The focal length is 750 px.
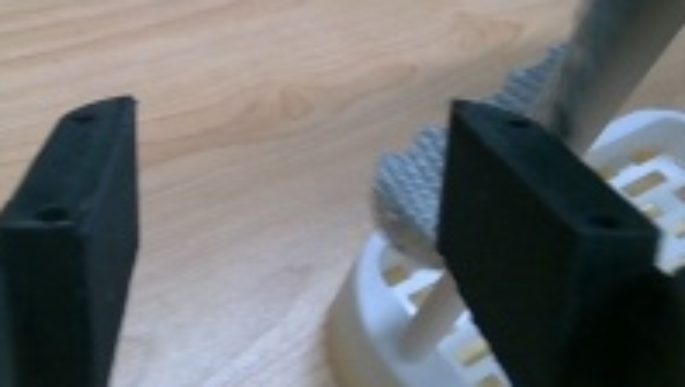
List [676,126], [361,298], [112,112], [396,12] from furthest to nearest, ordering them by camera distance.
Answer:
[396,12] → [676,126] → [361,298] → [112,112]

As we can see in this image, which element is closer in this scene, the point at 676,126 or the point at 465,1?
the point at 676,126

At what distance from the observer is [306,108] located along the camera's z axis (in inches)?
10.24

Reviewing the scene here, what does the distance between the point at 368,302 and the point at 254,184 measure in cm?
6.4

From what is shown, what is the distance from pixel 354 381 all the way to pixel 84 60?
0.454 ft

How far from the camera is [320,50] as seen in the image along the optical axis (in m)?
0.285

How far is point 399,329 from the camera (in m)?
0.180

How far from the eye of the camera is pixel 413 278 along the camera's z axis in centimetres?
19.7

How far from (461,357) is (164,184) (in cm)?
9.5

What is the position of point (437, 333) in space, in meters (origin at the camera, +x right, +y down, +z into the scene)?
(0.019, 0.030, 0.170)

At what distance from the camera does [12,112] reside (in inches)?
8.63

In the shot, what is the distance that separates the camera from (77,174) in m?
0.079

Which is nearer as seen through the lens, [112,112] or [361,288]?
[112,112]

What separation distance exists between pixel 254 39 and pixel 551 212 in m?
0.212

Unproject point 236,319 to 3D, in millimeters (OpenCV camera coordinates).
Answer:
(-28, 33, 199)

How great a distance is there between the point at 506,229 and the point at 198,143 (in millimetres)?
160

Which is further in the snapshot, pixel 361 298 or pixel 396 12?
pixel 396 12

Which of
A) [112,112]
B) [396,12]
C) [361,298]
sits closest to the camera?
[112,112]

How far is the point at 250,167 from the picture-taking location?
23.5 cm

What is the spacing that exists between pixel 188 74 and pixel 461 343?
0.126m

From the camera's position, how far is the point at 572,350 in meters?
0.079

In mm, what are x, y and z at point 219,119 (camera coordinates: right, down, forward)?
(-41, -25, 244)

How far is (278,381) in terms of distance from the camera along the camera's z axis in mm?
192
